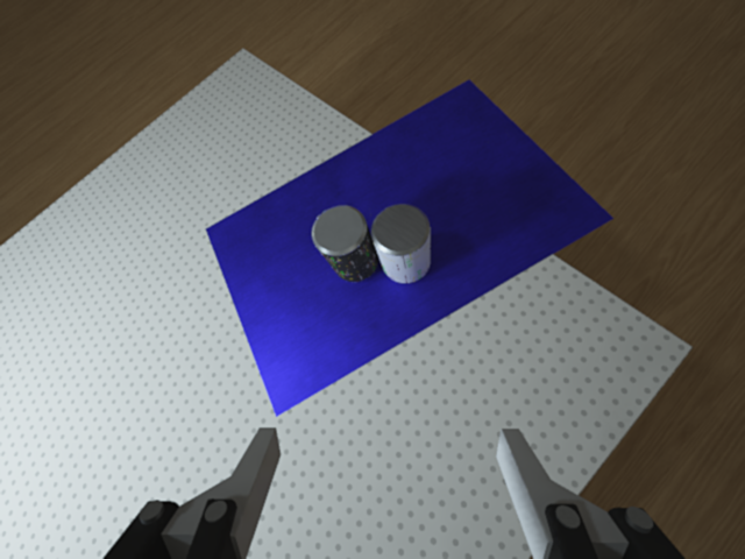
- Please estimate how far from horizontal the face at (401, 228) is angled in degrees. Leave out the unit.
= 0
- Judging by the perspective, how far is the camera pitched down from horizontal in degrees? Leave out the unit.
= 68
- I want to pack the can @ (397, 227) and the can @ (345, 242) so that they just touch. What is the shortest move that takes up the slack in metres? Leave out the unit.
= 0.006
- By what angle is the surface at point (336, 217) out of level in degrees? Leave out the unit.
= 0
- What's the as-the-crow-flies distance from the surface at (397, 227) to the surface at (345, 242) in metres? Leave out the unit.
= 0.069
